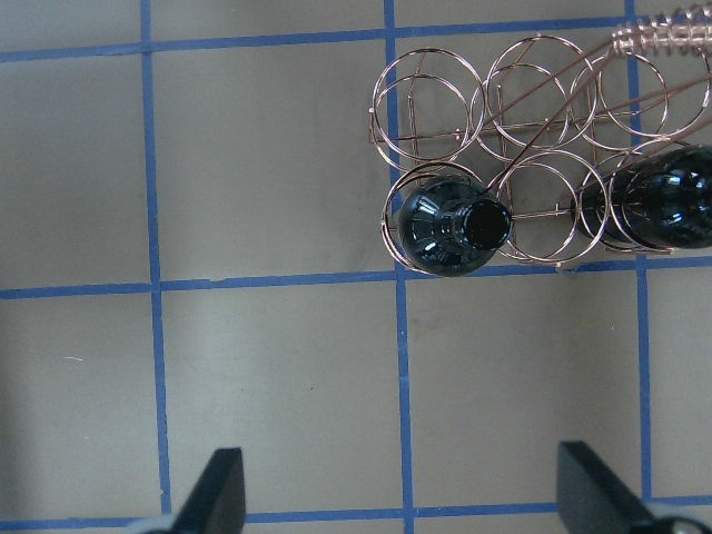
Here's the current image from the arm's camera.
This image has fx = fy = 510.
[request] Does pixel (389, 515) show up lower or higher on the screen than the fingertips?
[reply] lower
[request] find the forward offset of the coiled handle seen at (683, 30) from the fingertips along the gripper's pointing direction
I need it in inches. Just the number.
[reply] 1.6
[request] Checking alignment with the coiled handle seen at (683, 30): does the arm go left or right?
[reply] right
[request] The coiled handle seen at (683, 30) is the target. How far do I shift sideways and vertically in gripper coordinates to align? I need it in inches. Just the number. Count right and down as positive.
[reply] (4.2, -5.6)
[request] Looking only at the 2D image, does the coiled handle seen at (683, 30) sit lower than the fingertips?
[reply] no
